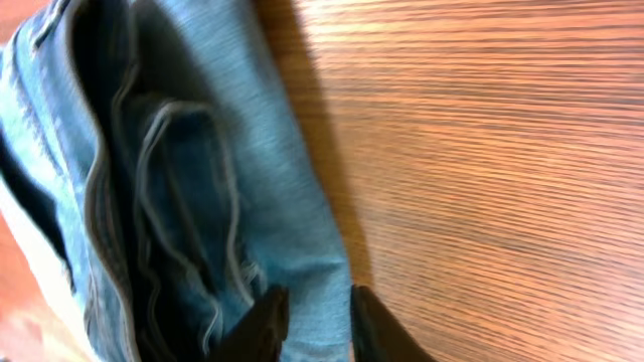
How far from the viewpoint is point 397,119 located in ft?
0.462

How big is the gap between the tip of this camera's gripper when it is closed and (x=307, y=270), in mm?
81

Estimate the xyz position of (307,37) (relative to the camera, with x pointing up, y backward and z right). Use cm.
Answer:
(6.4, -14.6, -0.5)

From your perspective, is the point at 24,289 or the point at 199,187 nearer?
the point at 199,187

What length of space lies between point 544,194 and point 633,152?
0.095 ft

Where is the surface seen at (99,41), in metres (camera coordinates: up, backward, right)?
(0.070, -0.165, -0.112)

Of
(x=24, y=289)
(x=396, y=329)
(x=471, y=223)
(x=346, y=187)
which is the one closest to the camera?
(x=396, y=329)

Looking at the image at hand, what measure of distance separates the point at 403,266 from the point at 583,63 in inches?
4.32

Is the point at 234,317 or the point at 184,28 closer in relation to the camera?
the point at 184,28

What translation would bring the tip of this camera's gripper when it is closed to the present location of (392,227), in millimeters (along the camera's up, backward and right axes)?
(11, -64, 36)

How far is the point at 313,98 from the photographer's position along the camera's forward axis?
0.155 m

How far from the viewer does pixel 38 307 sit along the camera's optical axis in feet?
1.370

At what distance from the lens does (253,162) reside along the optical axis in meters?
0.165

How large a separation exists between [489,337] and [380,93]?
12.7 cm

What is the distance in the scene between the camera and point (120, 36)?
167 mm

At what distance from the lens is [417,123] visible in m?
0.138

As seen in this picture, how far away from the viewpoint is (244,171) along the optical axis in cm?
16.8

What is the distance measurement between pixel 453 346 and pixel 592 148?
0.113m

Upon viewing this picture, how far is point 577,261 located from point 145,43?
22.2cm

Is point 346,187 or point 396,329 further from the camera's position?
point 346,187

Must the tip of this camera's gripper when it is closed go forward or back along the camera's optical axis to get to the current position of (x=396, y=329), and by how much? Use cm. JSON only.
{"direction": "back", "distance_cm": 2.9}

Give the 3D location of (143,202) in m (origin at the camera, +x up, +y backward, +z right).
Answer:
(-0.011, -0.160, -0.087)

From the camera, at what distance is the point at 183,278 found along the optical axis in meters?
0.173

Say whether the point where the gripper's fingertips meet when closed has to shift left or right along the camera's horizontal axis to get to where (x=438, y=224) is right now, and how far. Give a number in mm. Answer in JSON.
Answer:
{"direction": "right", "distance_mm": 54}

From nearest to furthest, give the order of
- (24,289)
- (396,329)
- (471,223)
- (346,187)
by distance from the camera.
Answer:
(396,329) < (471,223) < (346,187) < (24,289)

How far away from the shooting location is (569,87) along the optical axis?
112 millimetres

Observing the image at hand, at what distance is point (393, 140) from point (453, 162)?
0.027 meters
